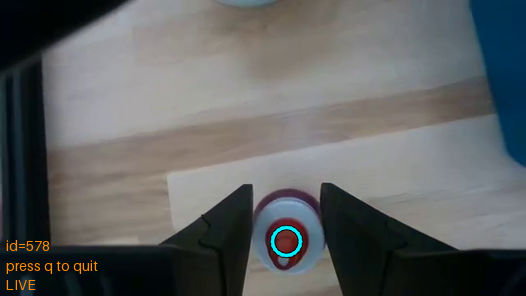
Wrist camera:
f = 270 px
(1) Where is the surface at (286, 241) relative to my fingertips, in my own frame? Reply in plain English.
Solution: 0.2 centimetres to the left, 1.0 centimetres down and 1.6 centimetres back from the fingertips.
